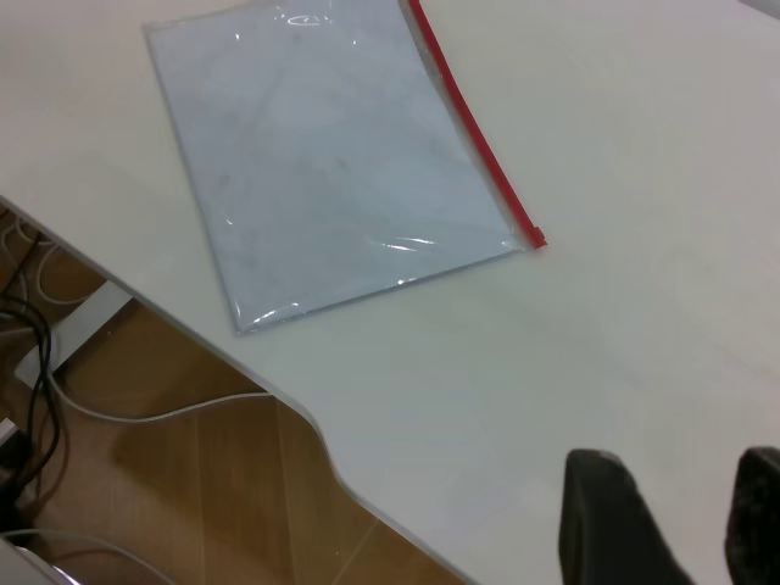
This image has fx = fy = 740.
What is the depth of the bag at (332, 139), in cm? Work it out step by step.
Real size ≈ 23.6 cm
Opposite edges: (190, 182), (464, 101)
Size in pixels = √((464 − 190)² + (182 − 101)²) = 286 px
Depth = focal length × real size / size in pixels = 740 × 23.6 / 286 = 61.1 cm
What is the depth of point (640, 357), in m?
0.52
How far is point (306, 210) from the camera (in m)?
0.57
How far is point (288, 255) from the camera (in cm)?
54.9
